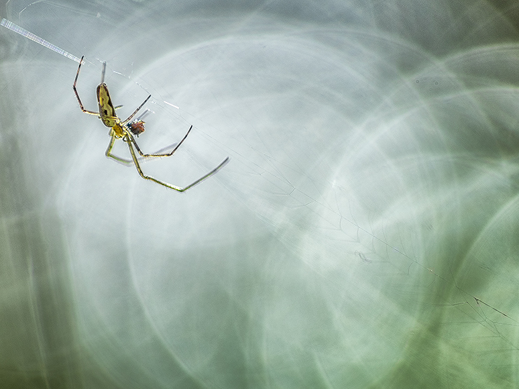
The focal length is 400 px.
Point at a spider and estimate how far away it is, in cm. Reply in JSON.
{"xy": [129, 131], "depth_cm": 4.9}
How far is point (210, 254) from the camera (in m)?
0.06
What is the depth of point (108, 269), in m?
0.06
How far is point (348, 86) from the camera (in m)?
0.06
